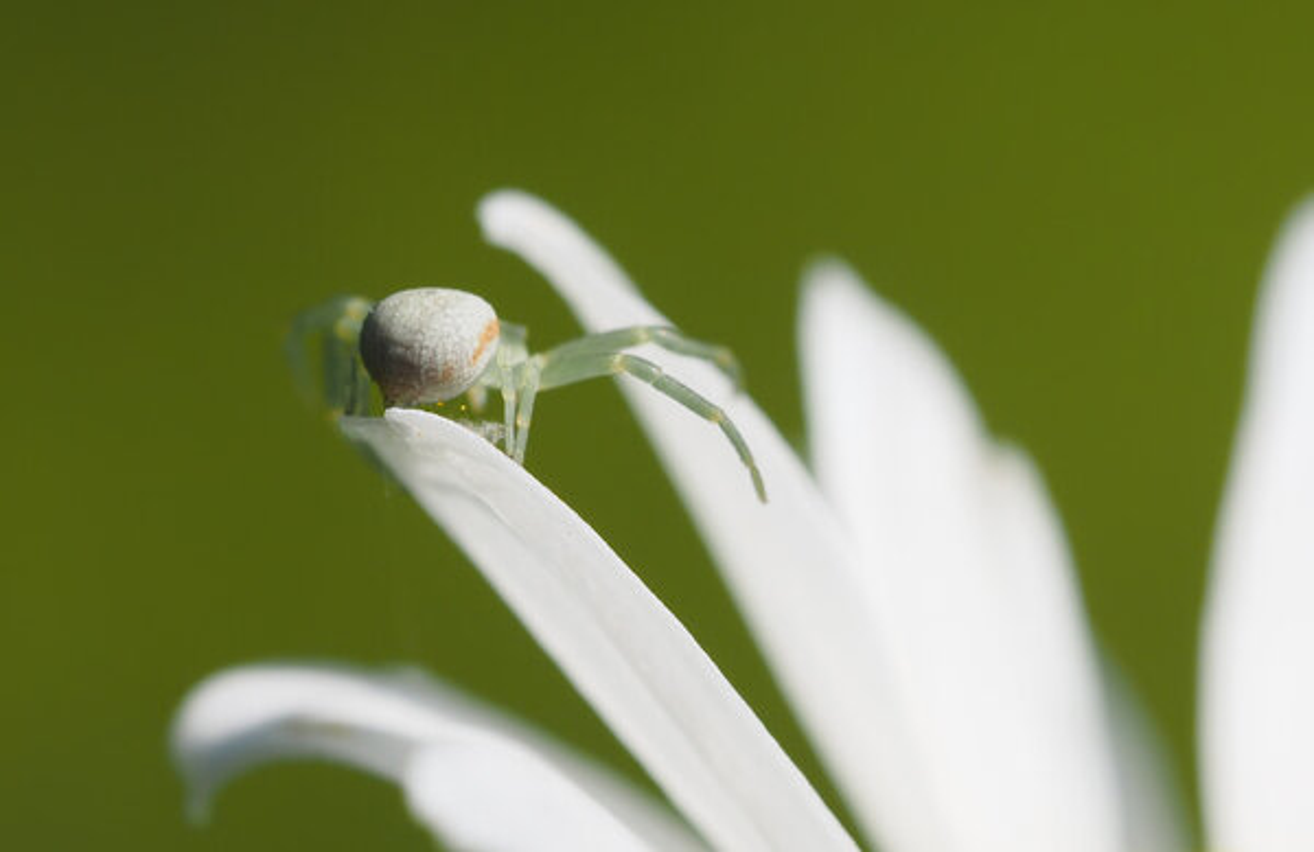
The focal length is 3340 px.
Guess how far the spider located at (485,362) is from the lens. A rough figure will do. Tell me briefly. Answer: The range from the camera to the spider located at (485,362) is 4 inches.
